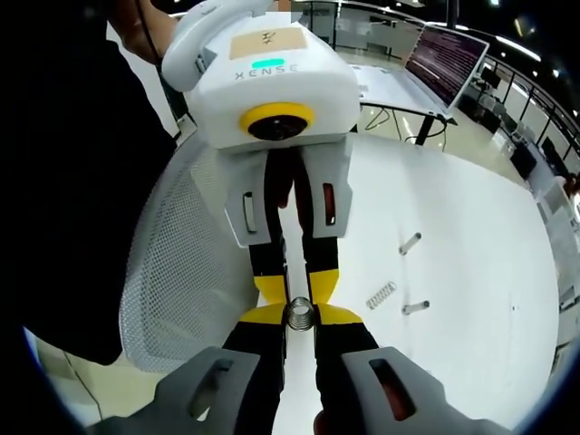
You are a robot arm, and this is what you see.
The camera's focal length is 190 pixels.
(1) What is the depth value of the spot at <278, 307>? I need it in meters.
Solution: It's about 0.105 meters away.
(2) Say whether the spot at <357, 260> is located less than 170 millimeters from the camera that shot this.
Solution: no
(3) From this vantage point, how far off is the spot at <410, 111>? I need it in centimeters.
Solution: Roughly 32.4 centimeters.
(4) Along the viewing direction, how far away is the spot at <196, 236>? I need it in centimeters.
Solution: I'd estimate 24.4 centimeters.
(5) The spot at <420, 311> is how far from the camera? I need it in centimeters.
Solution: About 23.7 centimeters from the camera.
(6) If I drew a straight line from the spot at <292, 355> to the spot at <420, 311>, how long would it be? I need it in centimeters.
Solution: Straight line: 21.0 centimeters.
